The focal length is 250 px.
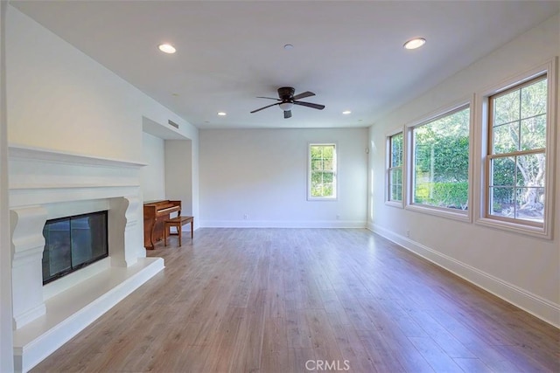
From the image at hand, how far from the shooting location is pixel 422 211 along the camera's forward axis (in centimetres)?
413

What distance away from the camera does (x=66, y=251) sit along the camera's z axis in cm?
262

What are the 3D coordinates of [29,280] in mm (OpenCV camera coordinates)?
(-1969, 742, 1968)

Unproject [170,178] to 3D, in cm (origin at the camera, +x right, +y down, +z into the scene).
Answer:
(-273, -20, 623)

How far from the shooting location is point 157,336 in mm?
2020

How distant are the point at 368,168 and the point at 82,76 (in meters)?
6.02

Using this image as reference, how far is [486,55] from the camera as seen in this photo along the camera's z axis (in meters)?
2.81

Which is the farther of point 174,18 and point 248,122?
point 248,122

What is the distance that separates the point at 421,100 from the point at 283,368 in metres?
4.30

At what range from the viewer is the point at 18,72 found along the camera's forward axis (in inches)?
81.0

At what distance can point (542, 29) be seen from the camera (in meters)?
2.24

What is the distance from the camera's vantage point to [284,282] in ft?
10.2

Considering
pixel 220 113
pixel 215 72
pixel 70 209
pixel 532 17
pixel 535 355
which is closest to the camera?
pixel 535 355

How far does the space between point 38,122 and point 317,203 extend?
564 centimetres

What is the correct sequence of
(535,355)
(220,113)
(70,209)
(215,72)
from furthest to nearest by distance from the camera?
(220,113) → (215,72) → (70,209) → (535,355)

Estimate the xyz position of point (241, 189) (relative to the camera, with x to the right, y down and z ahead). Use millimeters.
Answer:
(-1061, 95, 6828)

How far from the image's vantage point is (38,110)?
2.23 meters

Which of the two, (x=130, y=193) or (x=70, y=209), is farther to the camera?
(x=130, y=193)

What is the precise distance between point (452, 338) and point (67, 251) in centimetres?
369

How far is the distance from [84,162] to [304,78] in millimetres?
2730

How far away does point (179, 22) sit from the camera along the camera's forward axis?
7.17 ft

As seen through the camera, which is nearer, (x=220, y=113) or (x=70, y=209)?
(x=70, y=209)

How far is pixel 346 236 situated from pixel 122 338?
4662 millimetres
